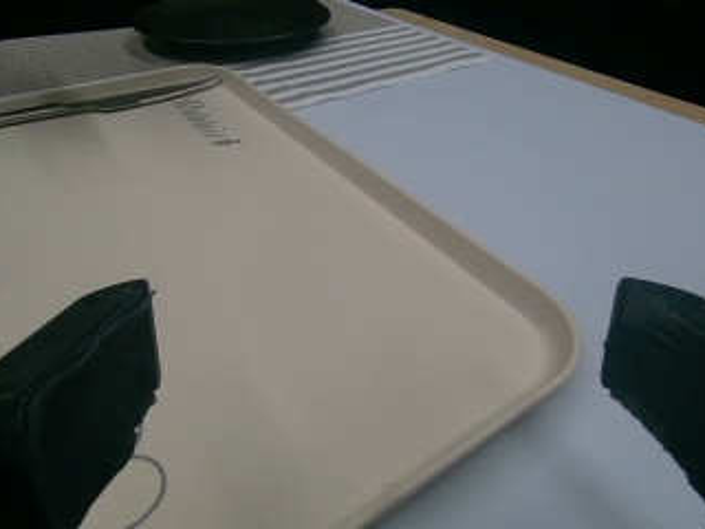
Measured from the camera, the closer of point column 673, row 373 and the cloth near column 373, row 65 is point column 673, row 373.
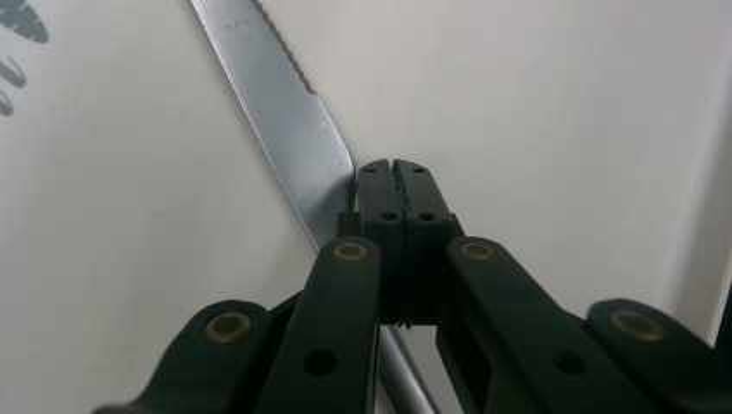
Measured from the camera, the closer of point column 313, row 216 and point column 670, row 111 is point column 313, row 216.
